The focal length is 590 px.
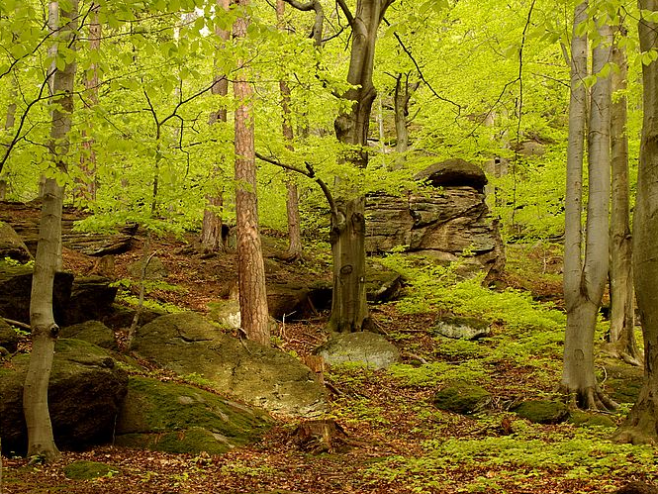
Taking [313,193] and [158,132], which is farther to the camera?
[313,193]

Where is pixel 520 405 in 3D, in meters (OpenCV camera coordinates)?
(3.06, 2.53, 9.58)

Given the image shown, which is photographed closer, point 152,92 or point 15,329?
point 152,92

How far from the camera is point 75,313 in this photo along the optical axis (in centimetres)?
1035

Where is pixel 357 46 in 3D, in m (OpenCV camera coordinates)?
(0.61, -4.36, 13.11)

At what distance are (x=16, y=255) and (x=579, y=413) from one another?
1091 centimetres

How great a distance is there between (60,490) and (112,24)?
379cm

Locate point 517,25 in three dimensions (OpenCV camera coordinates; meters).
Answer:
(3.21, -3.77, 10.47)

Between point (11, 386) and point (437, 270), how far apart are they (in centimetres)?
1248

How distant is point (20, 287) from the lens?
9044 millimetres

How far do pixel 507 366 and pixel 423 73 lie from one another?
9.51 m

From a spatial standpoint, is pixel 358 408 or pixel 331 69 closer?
pixel 358 408

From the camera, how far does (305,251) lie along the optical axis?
67.5 ft

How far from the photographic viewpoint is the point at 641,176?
684 centimetres

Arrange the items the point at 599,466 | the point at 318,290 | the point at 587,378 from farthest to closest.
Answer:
the point at 318,290 → the point at 587,378 → the point at 599,466

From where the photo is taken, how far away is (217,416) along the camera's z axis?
774cm

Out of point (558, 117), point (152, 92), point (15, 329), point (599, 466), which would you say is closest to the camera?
point (152, 92)

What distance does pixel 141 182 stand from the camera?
10451 mm

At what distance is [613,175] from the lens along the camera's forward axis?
13503 millimetres

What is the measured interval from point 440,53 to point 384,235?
247 inches

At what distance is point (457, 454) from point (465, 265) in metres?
13.3

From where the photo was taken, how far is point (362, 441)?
7.92m

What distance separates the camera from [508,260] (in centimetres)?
2466
